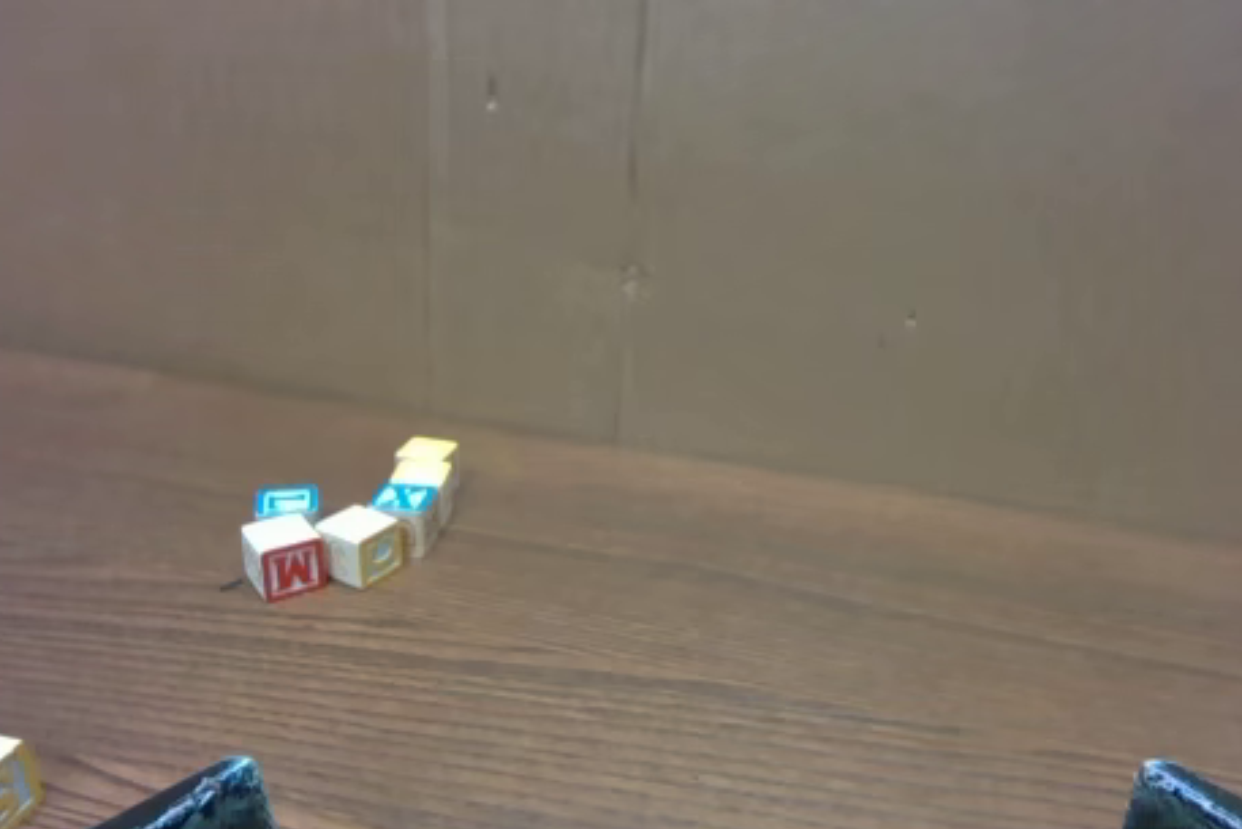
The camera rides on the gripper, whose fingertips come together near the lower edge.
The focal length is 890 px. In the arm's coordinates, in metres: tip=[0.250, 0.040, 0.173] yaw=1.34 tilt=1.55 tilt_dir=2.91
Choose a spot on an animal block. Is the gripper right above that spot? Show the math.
Animal block: pixel (278, 542)
Spot straight below the gripper: below the image
Error right in the image ≈ -0.192 m
Error up in the image ≈ 0.302 m
Image right, in the arm's axes = (cos(yaw), sin(yaw)) = (cos(1.34), sin(1.34)) = (0.229, 0.973)
Image up, in the arm's axes = (-sin(yaw), cos(yaw)) = (-0.973, 0.229)
Move = error right · image right + error up · image up = -0.192 · (0.229, 0.973) + 0.302 · (-0.973, 0.229) = (-0.338, -0.118) m
New position = tip + move = (0.250, 0.040) + (-0.338, -0.118) = (-0.088, -0.078) m
Length of the move = √((-0.338)² + (-0.118)²) = 0.358 m
Lined up (within 0.02 m)? 0.358 ≥ 0.02, so no
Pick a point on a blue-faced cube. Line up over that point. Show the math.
Blue-faced cube: pixel (406, 501)
Spot straight below the gripper: below the image
Error right in the image ≈ -0.145 m
Error up in the image ≈ 0.356 m
Image right, in the arm's axes = (cos(yaw), sin(yaw)) = (cos(1.34), sin(1.34)) = (0.229, 0.973)
Image up, in the arm's axes = (-sin(yaw), cos(yaw)) = (-0.973, 0.229)
Move = error right · image right + error up · image up = -0.145 · (0.229, 0.973) + 0.356 · (-0.973, 0.229) = (-0.380, -0.060) m
New position = tip + move = (0.250, 0.040) + (-0.380, -0.060) = (-0.130, -0.020) m
Length of the move = √((-0.380)² + (-0.060)²) = 0.385 m
Lined up already (within 0.02 m)? 0.385 ≥ 0.02, so no
